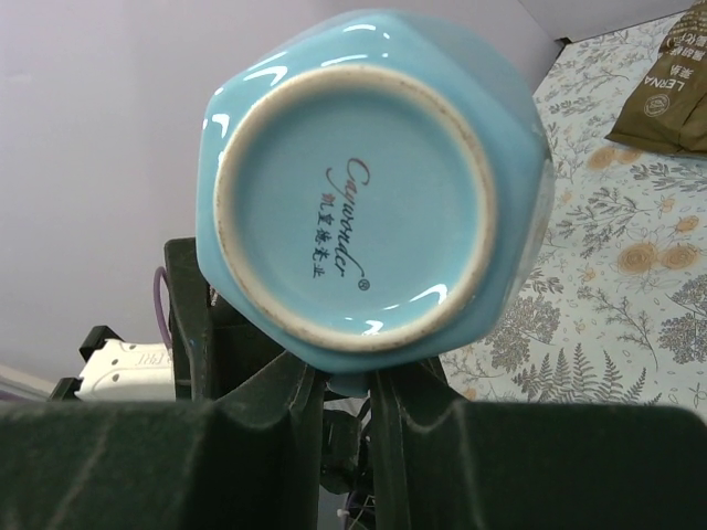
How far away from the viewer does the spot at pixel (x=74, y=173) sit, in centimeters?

I'd estimate 65.0 cm.

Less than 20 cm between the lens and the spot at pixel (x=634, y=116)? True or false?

false

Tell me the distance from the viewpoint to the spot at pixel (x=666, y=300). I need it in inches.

Somewhere near 16.3 in.

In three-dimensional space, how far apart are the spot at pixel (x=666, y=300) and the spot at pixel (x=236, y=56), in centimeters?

Estimated: 66.3 cm.

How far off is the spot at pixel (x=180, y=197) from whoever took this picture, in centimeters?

That's 70.4 cm.

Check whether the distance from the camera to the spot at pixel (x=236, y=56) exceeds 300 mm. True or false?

true

